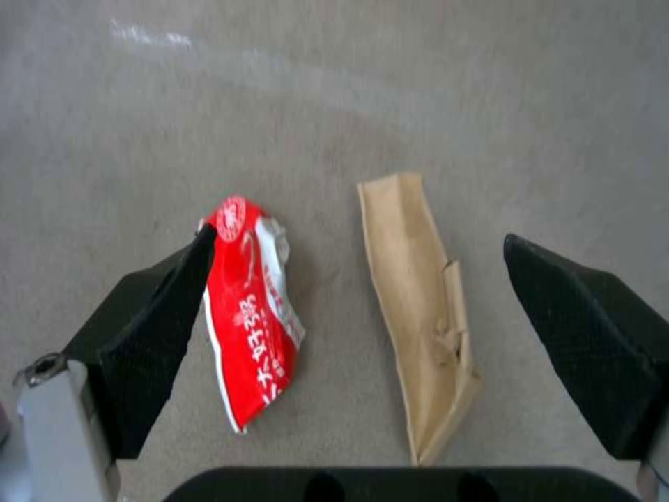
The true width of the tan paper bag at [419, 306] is 0.069 m.
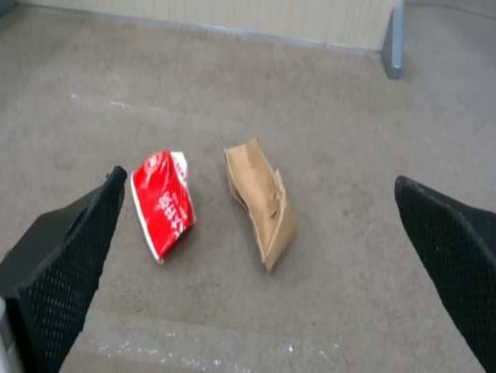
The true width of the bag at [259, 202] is 0.072 m.
